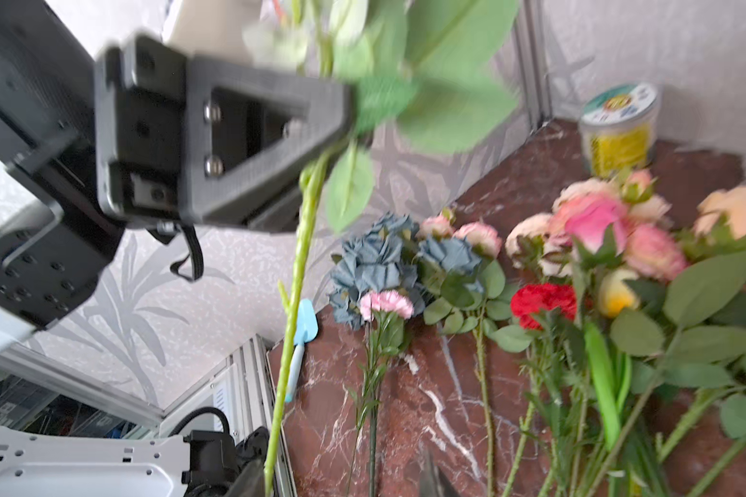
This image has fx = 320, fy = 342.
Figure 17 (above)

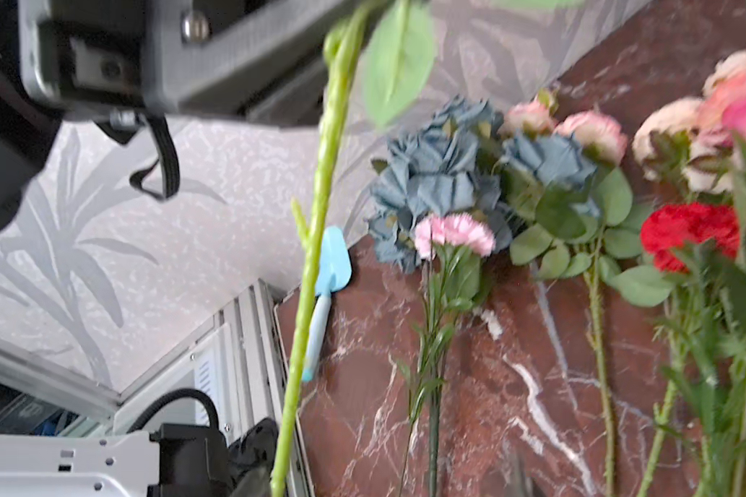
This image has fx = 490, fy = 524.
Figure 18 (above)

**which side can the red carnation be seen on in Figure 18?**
Right.

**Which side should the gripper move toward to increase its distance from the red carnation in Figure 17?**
Left.

